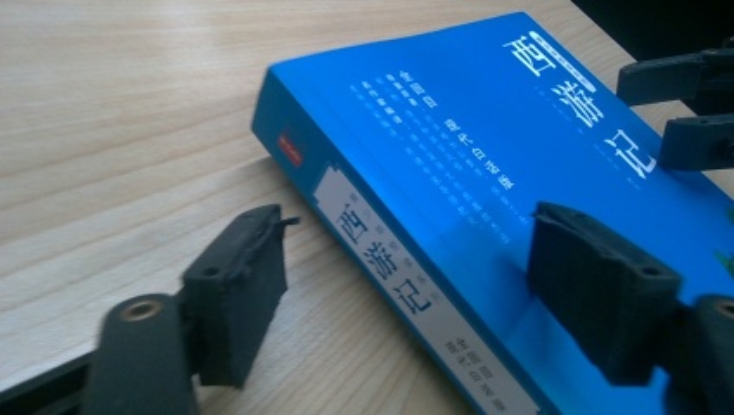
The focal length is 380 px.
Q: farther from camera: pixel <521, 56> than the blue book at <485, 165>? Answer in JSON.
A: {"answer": true}
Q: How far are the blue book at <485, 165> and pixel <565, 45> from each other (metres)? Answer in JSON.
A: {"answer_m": 0.283}
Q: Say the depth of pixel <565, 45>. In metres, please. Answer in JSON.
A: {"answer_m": 0.335}
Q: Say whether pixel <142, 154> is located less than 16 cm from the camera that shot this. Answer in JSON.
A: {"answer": true}
